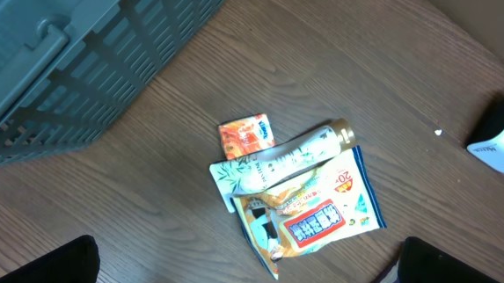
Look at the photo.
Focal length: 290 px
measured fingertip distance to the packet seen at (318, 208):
34.3cm
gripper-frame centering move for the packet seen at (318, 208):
10.8cm to the right; 18.6cm down
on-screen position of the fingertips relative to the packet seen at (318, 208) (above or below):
below
